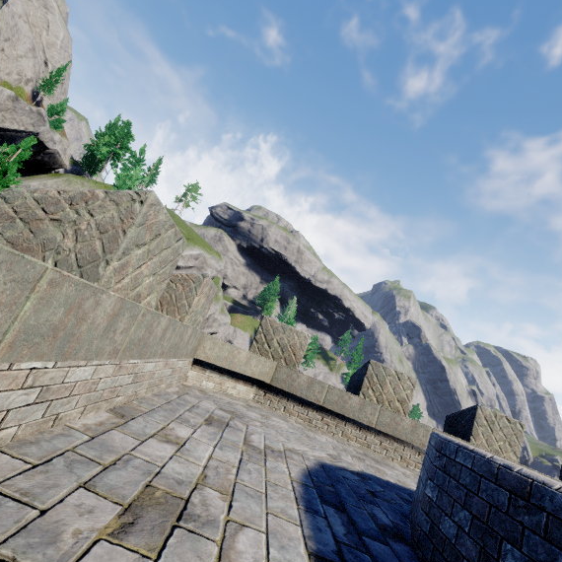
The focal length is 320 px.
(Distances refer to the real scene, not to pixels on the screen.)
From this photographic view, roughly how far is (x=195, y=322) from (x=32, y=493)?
474cm

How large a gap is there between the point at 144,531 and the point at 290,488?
1.68 metres

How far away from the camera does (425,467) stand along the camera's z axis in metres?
3.48

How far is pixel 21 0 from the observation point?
57425mm

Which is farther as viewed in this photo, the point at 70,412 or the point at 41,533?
the point at 70,412

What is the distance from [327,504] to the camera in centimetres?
304

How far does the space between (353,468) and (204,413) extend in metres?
2.51

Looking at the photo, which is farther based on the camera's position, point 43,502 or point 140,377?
point 140,377

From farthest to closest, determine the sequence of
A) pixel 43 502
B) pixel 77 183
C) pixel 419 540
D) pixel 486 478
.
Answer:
1. pixel 77 183
2. pixel 419 540
3. pixel 486 478
4. pixel 43 502

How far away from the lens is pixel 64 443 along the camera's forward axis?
2.17 m

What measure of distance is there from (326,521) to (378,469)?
3612 millimetres

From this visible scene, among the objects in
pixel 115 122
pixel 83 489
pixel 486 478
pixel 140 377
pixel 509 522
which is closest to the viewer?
pixel 83 489

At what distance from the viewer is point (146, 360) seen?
367 cm

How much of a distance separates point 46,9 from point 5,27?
17821mm

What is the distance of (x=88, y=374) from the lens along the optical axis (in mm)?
2517

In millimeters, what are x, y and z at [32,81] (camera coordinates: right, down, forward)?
(-41555, -33311, 53670)

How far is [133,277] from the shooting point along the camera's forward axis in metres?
3.16

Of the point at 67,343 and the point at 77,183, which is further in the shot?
the point at 77,183

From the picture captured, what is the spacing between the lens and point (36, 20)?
6016 centimetres

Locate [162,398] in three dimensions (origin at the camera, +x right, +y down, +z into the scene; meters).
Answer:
(-1.66, 1.65, 4.44)

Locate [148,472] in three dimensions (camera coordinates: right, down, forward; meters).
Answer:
(-0.93, 1.34, 2.22)

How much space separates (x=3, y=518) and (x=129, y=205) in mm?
2270

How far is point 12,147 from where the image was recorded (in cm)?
1061
